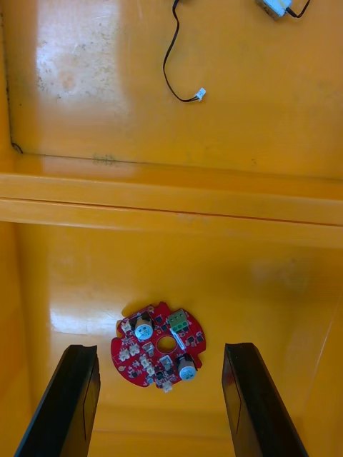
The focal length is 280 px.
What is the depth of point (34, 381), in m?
0.301
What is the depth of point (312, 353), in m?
0.284
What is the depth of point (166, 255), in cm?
25.0
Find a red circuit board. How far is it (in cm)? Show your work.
Location: (192, 340)
Endpoints: (117, 369), (199, 323)
Size in the image = sqrt((199 - 117)^2 + (369 - 323)^2) = 94 px
Real size ≈ 9.1 cm
Depth = focal length * real size / size in the image = 280 * 9.1 / 94 = 27.1 cm
